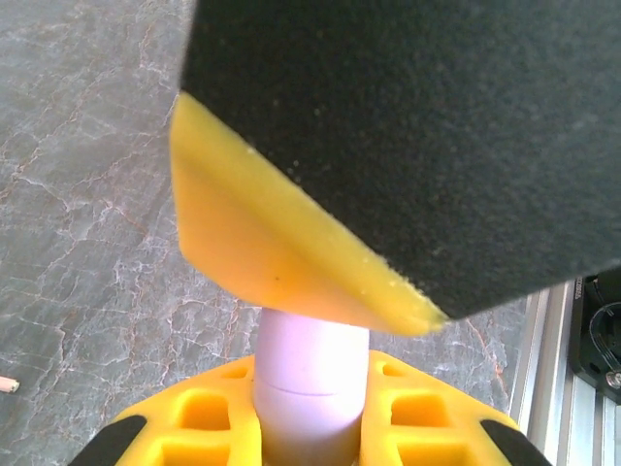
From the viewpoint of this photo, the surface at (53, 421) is 0.195 m away.
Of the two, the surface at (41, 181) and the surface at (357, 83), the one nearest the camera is the surface at (357, 83).
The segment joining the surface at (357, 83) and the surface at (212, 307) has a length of 0.238 m.
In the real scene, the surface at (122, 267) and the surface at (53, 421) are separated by 0.091 m, point to point.
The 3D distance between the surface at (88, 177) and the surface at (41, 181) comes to 0.028 m.
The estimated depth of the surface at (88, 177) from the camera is 0.268 m.
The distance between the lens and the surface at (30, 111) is 0.279 m.
